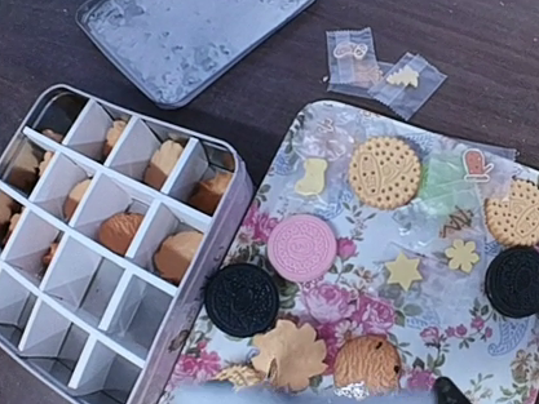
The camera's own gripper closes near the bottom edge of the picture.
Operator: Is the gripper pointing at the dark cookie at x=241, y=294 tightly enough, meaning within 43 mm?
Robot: no
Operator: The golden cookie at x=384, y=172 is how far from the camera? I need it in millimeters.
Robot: About 283 mm from the camera.
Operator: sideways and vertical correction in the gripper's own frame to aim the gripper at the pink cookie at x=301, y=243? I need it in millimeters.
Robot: In gripper coordinates, pointing the fingers straight at the pink cookie at x=301, y=243 calls for a shift of 14 mm to the left and 70 mm down.
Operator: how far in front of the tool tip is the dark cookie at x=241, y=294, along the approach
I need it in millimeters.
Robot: Around 138 mm to go.
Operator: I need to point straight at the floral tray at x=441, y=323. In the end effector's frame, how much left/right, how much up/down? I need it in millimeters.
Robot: The in-plane displacement from the gripper axis to the floral tray at x=441, y=323 amounts to 73 mm to the right and 106 mm down.
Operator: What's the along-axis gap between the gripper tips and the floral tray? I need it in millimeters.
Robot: About 132 mm along the axis.
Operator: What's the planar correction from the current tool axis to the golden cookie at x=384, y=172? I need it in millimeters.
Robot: Aligning the claw with the golden cookie at x=384, y=172 in gripper coordinates takes 39 mm to the right and 30 mm down.
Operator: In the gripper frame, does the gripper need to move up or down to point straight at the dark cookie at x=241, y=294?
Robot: For pointing at the dark cookie at x=241, y=294, the required vertical shift in the end effector's frame is down.
